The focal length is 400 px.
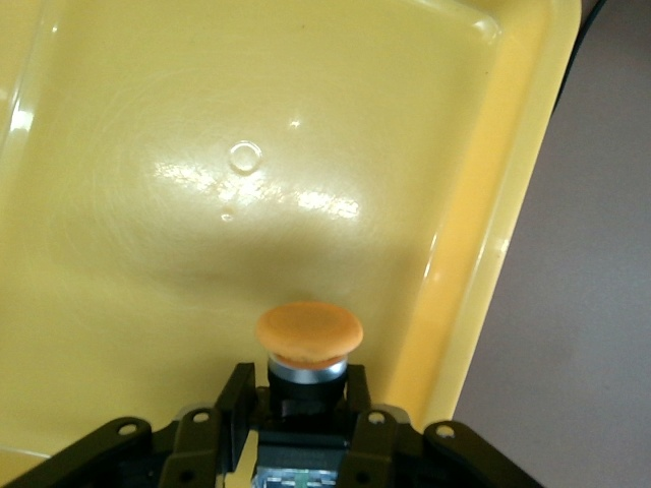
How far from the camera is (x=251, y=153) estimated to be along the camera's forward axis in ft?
0.648

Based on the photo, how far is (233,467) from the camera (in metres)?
0.126

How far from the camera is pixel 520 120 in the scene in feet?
0.619

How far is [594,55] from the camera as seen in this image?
219 millimetres

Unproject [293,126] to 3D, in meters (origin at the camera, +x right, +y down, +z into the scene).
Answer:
(-0.018, -0.060, 0.199)

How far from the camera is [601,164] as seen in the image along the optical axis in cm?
22.3

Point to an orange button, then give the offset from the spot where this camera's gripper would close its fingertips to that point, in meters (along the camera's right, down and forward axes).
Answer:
(308, 334), offset (0.004, -0.027, -0.019)

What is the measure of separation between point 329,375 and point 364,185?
0.344 ft

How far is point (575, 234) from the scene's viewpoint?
22.3 centimetres

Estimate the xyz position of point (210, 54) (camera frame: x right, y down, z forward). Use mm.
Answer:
(-58, -94, 192)

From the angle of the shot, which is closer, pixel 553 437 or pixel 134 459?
pixel 134 459

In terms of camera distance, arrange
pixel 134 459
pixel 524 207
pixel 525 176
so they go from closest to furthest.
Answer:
pixel 134 459, pixel 525 176, pixel 524 207

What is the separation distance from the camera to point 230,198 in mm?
197

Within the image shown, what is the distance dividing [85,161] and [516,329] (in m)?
0.243

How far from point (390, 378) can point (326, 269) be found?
0.068 meters

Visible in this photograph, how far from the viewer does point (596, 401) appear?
9.13 inches

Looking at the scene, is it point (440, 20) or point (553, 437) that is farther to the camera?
point (553, 437)

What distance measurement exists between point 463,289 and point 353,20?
147 mm
